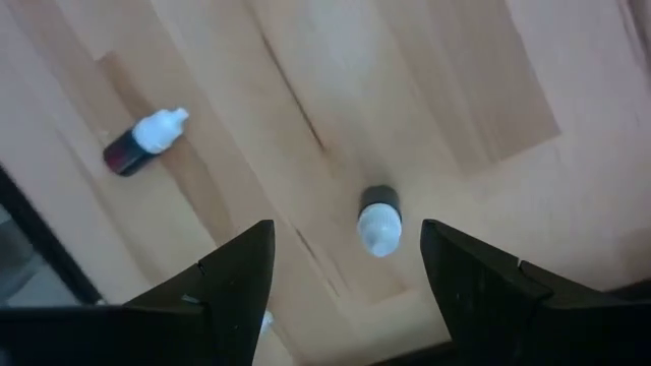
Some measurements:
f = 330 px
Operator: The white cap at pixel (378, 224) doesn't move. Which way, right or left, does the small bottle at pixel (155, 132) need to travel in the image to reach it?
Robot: Right.
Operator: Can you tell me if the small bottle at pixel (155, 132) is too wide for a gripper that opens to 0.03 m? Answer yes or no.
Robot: No.
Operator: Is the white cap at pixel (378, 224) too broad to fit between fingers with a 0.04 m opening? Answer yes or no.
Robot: No.
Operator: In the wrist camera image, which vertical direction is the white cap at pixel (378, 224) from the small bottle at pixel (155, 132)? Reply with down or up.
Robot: Down.
